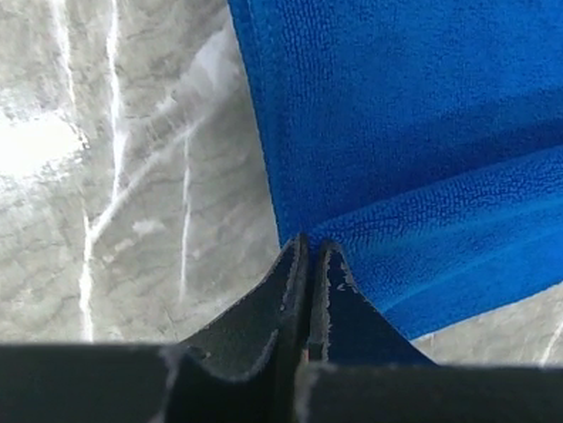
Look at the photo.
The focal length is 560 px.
The camera sees point <437, 251> at a depth of 170 mm.
In this image, the depth of point <46, 76> is roughly 154 mm.
The range from the camera to point <37, 282> is 182 mm.
Point <467, 319> and point <46, 76> are 181 mm apart.
